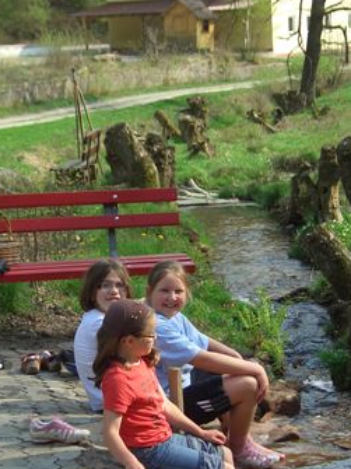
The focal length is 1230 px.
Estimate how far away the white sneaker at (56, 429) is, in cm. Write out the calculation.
Opposite edges: (29, 429), (90, 433)
Real size across the line of sight ≈ 36.1 cm
Size in the image = sqrt((90 - 29)^2 + (433 - 429)^2) = 61 px
Depth = focal length * real size / size in the image = 1230 * 36.1 / 61 = 727.9 cm
